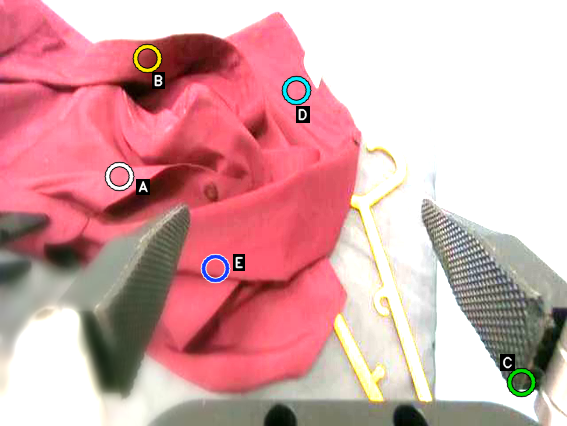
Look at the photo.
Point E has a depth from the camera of 25 centimeters.
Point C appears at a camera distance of 7 centimeters.
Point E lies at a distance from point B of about 19 centimeters.
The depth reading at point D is 42 centimeters.
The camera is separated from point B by 30 centimeters.
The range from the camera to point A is 26 centimeters.
